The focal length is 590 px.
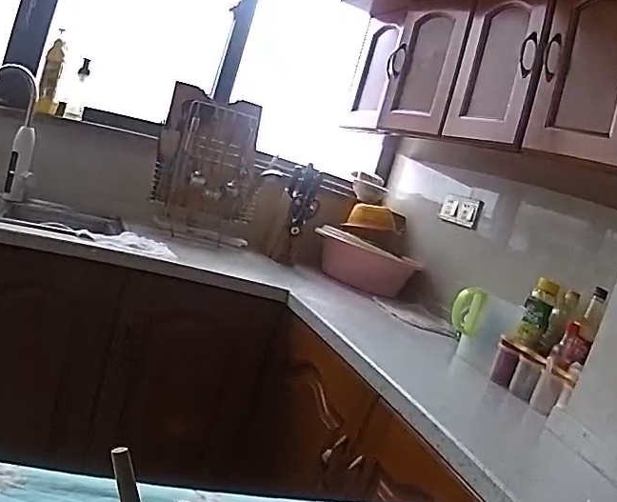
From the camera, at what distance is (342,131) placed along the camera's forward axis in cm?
189.7

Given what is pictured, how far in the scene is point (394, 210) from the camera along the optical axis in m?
1.98

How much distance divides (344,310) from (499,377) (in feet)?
1.23

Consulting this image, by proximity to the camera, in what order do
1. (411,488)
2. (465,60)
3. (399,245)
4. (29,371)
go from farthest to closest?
(399,245)
(465,60)
(29,371)
(411,488)

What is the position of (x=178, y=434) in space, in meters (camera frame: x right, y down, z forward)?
(-0.290, 0.413, 1.293)

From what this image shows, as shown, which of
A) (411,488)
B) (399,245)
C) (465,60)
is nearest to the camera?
(411,488)

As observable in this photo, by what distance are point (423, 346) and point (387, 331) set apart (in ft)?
0.28

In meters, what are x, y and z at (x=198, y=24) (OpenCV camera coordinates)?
(-0.285, -0.673, 1.660)

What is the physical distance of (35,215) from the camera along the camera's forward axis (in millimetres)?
1409

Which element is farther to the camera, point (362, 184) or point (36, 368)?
point (362, 184)

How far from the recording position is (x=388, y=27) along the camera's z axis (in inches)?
72.52

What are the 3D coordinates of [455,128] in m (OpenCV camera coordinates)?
(0.378, -0.320, 1.486)

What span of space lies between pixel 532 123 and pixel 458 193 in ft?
1.77

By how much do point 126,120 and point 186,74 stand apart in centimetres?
22.7

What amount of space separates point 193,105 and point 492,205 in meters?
0.86

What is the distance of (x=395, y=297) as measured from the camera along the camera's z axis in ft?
5.85

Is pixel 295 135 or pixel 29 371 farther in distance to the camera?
pixel 295 135

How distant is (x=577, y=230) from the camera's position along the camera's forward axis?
140.0 centimetres

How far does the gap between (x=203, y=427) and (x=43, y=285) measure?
486mm

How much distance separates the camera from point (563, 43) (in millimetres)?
1186

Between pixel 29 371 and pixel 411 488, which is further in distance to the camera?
pixel 29 371

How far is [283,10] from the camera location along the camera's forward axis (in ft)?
5.72

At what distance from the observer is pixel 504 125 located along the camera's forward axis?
1327mm
